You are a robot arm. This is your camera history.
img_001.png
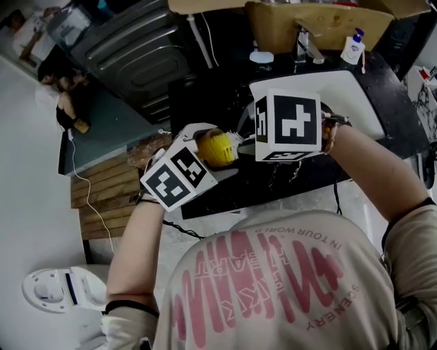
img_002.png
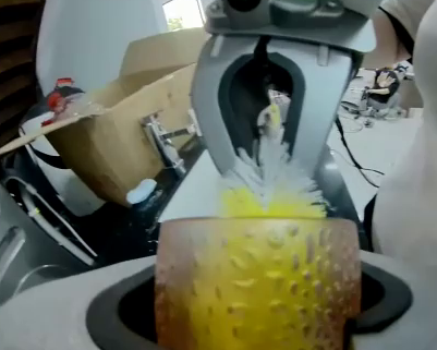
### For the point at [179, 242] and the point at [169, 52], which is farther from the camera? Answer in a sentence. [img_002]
The point at [169, 52], it's more distant.

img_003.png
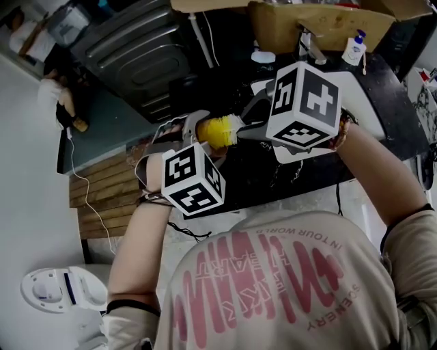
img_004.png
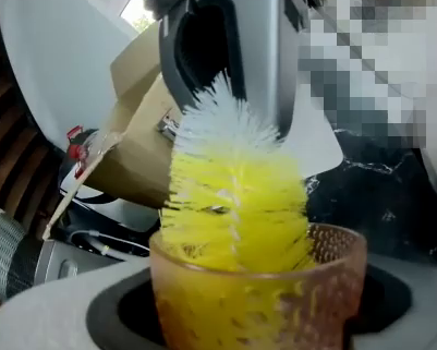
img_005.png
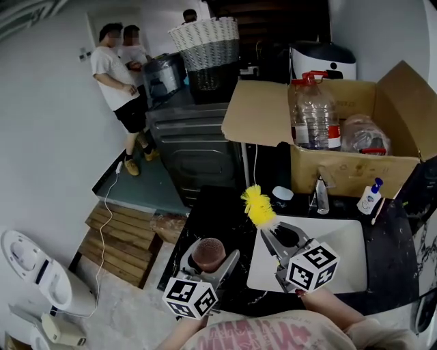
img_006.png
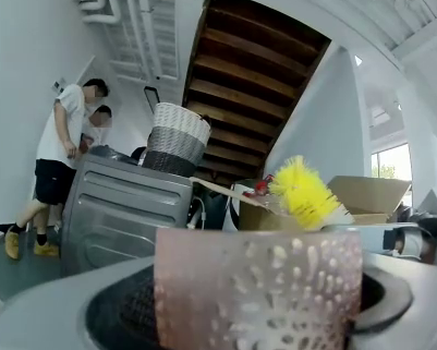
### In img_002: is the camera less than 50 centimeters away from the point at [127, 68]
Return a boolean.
false

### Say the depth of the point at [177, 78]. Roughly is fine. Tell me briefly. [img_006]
225 centimeters, roughly.

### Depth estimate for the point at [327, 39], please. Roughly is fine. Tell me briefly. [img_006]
112 centimeters or so.

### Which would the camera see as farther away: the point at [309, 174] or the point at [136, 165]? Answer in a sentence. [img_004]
The farther one is the point at [136, 165].

